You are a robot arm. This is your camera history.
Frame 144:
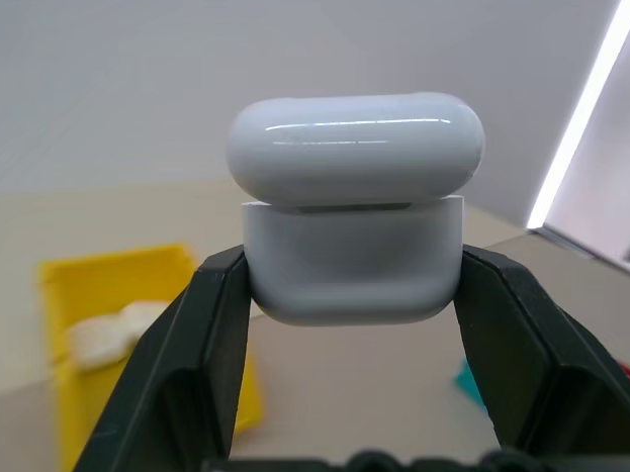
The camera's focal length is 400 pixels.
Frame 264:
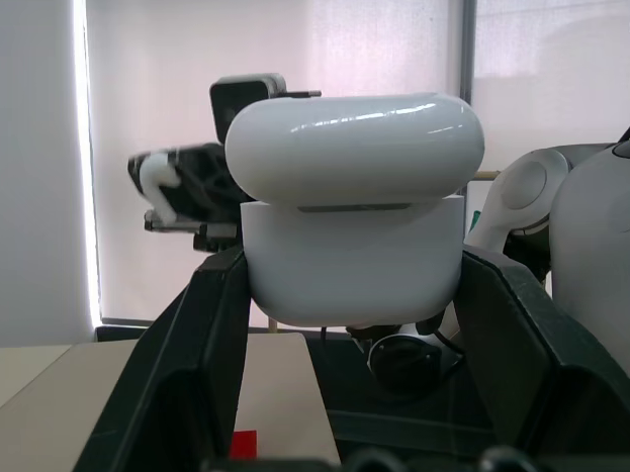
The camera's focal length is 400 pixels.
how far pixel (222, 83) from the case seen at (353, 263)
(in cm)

17.8 centimeters

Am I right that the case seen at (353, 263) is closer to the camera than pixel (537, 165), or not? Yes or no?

yes

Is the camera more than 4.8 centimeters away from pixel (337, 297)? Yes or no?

yes

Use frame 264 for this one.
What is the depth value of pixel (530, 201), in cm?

30.4 centimeters

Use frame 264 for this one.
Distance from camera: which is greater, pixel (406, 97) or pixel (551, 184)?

pixel (551, 184)

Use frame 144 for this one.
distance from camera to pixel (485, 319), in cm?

8.0 centimeters

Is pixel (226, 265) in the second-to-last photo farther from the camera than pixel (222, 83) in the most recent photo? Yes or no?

no

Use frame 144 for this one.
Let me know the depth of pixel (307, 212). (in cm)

8.3 centimeters

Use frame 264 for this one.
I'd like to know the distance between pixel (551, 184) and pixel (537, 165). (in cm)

2.2 centimeters

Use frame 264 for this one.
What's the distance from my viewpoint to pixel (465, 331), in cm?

9.1 centimeters

